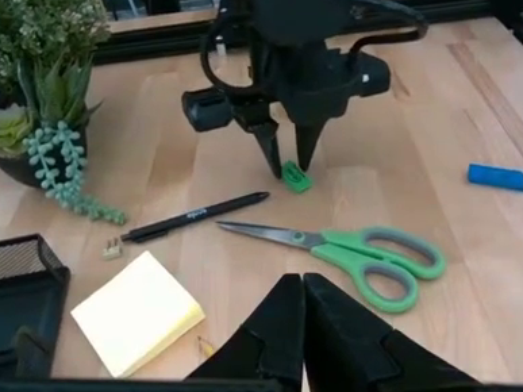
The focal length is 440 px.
Q: If the camera were level and pointing due north, would the scissors near 343,249 be toward the west or east?
A: East.
Q: Suppose a detector swapped the horizontal pixel positions of the scissors near 343,249 and the black pen near 158,229, with x growing rightward. Would the x-value it gives the scissors near 343,249 be too small or too large?
A: Too small.
Q: If air were blown at the black pen near 158,229 from the outside inward toward the photo's middle, which way would the black pen near 158,229 be pushed, right or left?
A: Right.
